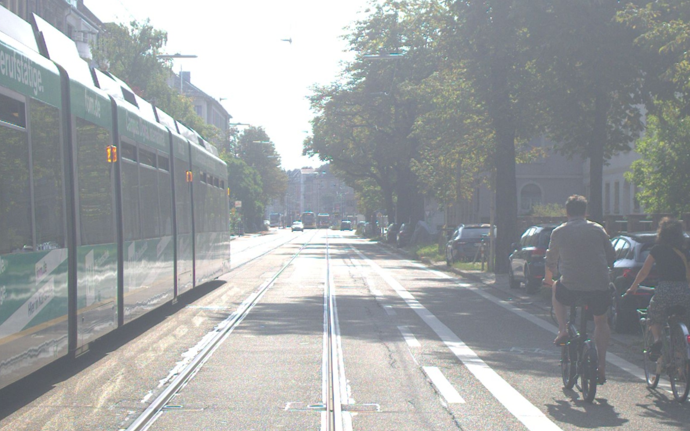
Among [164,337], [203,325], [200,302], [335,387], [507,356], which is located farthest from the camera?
[200,302]

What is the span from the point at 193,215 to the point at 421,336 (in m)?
5.72

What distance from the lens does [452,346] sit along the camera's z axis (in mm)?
19589

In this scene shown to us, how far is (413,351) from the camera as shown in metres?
18.7

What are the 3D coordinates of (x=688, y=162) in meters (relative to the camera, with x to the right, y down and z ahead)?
(10.59, -1.62, 47.86)

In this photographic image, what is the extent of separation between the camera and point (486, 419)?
1230 cm

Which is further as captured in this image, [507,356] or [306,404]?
[507,356]

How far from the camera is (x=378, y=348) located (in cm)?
1898

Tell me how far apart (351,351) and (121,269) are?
3.19 m

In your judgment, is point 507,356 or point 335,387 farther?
point 507,356

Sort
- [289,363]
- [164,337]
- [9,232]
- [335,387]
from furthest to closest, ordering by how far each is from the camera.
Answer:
[164,337], [289,363], [335,387], [9,232]

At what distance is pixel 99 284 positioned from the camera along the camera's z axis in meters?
15.4

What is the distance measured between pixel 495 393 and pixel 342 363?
2.91 meters

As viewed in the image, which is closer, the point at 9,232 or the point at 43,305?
the point at 9,232

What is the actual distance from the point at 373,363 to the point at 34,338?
220 inches

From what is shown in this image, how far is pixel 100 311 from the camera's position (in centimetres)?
1534

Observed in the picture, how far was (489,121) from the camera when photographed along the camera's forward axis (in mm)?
41296

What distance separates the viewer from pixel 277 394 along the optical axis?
13720 millimetres

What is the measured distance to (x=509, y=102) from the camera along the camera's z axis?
40.5 meters

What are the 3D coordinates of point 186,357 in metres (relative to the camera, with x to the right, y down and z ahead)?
(-1.81, 1.61, 17.63)

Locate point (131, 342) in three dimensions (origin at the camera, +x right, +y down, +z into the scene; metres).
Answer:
(-2.71, 1.59, 19.60)

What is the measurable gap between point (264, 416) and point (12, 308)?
90.0 inches

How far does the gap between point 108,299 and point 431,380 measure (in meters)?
3.42
